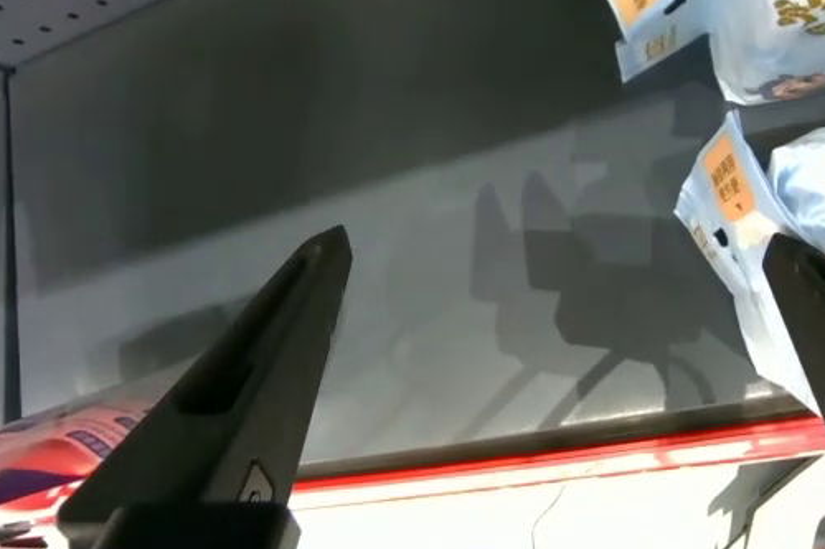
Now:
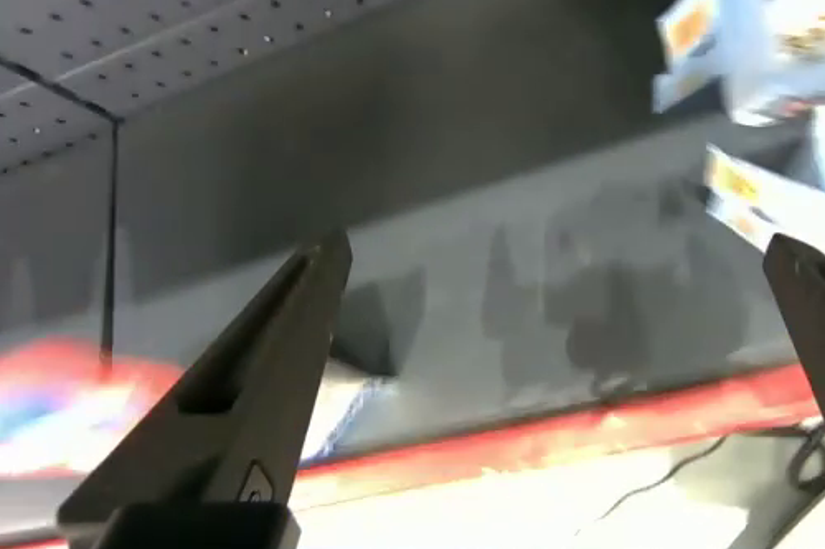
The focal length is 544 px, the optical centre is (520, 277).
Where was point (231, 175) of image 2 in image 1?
[136, 144]
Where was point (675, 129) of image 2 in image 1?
[651, 100]
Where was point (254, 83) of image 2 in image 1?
[157, 28]
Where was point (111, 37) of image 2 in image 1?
out of view
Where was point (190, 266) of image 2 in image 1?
[95, 253]
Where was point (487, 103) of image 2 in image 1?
[422, 59]
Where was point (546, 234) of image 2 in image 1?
[488, 234]
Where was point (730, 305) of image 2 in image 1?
[705, 337]
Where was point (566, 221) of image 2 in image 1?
[512, 218]
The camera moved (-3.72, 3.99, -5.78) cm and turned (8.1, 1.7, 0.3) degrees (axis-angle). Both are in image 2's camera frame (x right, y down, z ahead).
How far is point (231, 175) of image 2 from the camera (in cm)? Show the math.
In image 1: (136, 144)
Lens distortion: small
Corrected for the turn = (136, 144) rotated by (-8.1, -1.7, -0.3) degrees = (120, 223)
Parallax in x = 120 - 231 = -111 px
Pixels from centre = 120 - 520 = -400 px
Depth = (focal length · move right - pixels from centre · move ahead) / parallax = (544 · (-3.72) - (-400) · (-5.78)) / (-111) = (-2023.68 - 2312) / (-111) = -4335.68 / (-111) = 39.1 cm
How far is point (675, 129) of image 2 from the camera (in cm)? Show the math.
In image 1: (651, 100)
Lens distortion: small
Corrected for the turn = (651, 100) rotated by (-8.1, -1.7, -0.3) degrees = (629, 182)
Parallax in y = 182 - 129 = 53 px
Pixels from centre = 182 - 277 = -95 px
Depth = (focal length · move down - pixels from centre · move ahead) / parallax = (544 · 3.99 - (-95) · (-5.78)) / 53 = (2170.56 - 549.1) / 53 = 1621.46 / 53 = 30.6 cm
